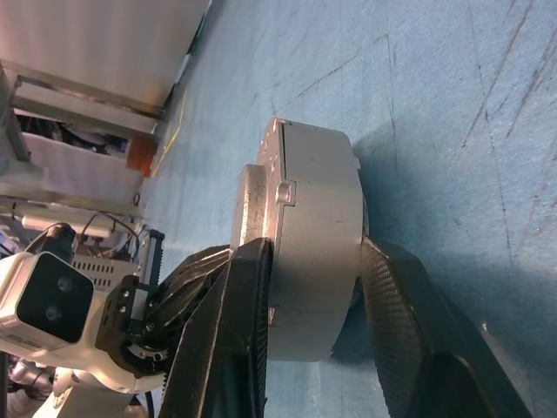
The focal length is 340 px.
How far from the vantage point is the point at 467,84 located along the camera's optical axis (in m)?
0.108

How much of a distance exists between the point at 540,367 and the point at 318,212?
6.2cm

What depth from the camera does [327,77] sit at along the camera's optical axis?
0.621 feet

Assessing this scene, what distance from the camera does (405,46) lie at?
0.450 ft

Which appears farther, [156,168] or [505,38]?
[156,168]

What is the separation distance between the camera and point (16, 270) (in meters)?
0.177

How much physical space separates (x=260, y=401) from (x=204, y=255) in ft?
0.395

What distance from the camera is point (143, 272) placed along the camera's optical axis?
0.711ft

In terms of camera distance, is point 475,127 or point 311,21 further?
point 311,21

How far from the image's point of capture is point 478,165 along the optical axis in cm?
9.9

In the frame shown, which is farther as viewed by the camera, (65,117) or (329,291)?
(65,117)

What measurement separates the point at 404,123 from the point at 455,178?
0.114 ft

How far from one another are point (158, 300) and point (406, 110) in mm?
161

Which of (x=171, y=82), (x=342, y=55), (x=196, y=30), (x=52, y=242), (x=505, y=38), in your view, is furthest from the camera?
(x=171, y=82)

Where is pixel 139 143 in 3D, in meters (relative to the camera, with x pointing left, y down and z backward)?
(0.407, -0.202, -1.032)

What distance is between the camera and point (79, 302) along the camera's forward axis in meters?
0.196

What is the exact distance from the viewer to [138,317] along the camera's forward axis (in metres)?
0.193

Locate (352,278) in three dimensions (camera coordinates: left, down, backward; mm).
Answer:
(-22, 19, -99)

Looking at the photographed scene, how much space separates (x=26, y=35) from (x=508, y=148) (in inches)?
40.86

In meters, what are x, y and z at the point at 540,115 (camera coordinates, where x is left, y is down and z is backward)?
(-0.067, -0.024, -0.087)

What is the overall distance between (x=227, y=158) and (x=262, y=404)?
0.295 m

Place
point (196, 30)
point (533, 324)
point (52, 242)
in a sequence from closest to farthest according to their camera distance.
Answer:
point (533, 324)
point (52, 242)
point (196, 30)

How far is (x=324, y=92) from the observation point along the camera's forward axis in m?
0.189
